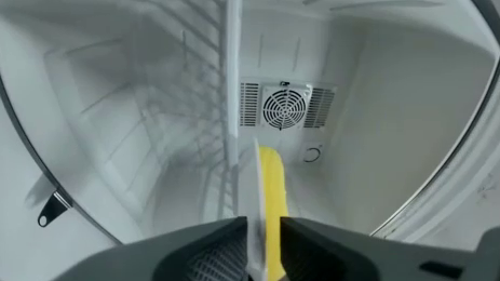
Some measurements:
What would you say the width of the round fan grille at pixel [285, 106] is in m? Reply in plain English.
In reality, the round fan grille at pixel [285, 106] is 0.078 meters wide.

